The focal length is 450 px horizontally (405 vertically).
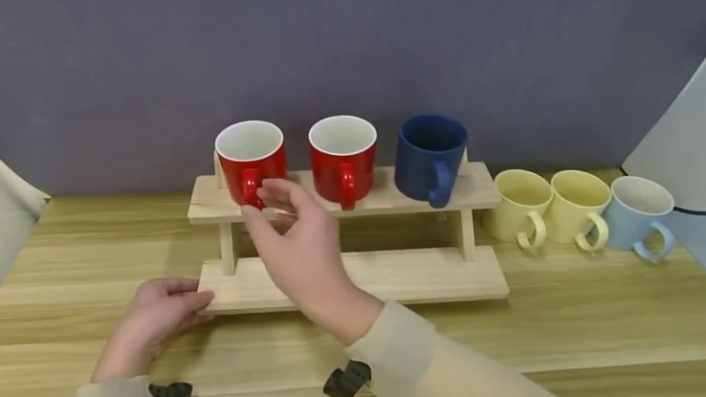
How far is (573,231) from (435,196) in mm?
286

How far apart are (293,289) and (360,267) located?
214mm

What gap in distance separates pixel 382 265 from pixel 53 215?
54.1cm

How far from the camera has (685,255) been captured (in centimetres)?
68.7

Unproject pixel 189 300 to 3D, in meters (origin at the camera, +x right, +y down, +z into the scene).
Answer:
(-0.189, 0.131, 0.523)

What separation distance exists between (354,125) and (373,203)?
0.112 metres

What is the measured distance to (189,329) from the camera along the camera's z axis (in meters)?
0.591

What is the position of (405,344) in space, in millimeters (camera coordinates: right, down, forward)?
(41, 129, 371)

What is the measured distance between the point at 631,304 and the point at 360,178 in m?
0.407

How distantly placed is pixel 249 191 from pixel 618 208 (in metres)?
0.510

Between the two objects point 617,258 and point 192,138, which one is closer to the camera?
point 192,138

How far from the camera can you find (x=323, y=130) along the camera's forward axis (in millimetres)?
517

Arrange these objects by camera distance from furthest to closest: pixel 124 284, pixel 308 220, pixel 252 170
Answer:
pixel 124 284 → pixel 252 170 → pixel 308 220

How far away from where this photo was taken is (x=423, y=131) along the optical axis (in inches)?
20.37

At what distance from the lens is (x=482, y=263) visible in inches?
23.88

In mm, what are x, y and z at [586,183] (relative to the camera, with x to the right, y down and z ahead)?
(333, -25, 653)

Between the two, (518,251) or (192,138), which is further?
(518,251)

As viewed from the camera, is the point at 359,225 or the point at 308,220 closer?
the point at 308,220

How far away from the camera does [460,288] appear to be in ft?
1.887

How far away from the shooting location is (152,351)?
47.7cm

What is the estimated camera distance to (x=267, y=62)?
1.672 ft

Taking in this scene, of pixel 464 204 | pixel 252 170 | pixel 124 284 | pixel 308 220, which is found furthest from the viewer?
pixel 124 284

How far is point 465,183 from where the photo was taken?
1.936ft
